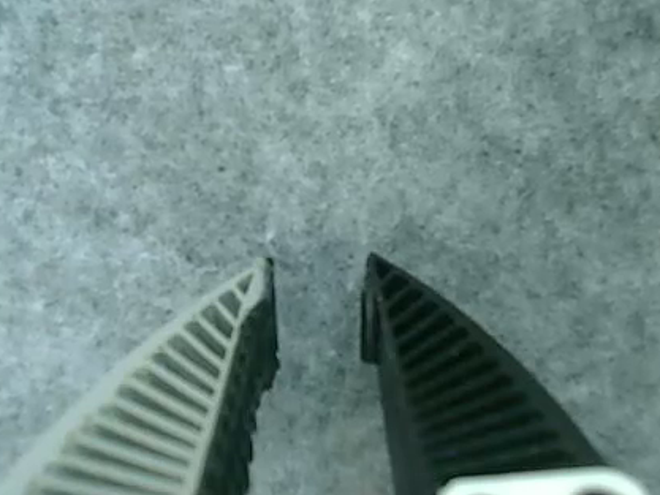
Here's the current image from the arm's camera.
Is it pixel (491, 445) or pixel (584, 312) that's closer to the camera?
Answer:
pixel (491, 445)
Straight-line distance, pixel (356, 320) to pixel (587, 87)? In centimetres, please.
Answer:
5.9 centimetres
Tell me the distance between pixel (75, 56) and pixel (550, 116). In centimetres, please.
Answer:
8.3 centimetres
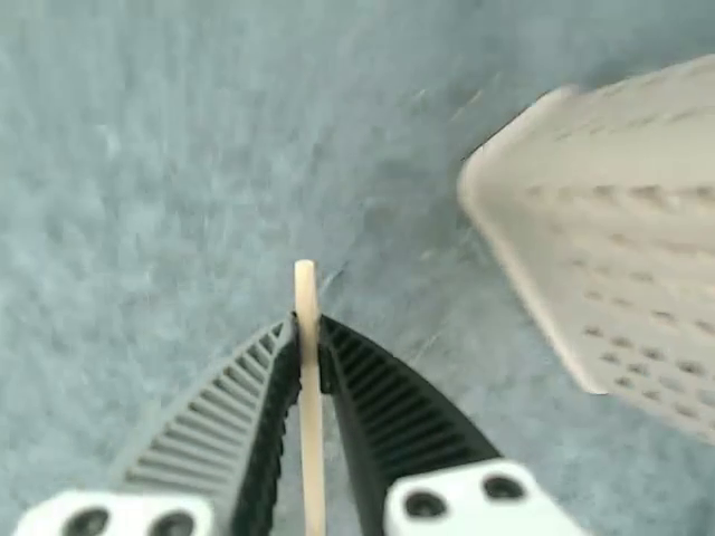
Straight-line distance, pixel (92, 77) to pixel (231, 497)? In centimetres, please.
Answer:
16.4 centimetres
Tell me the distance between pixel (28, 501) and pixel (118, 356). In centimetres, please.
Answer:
6.7 centimetres
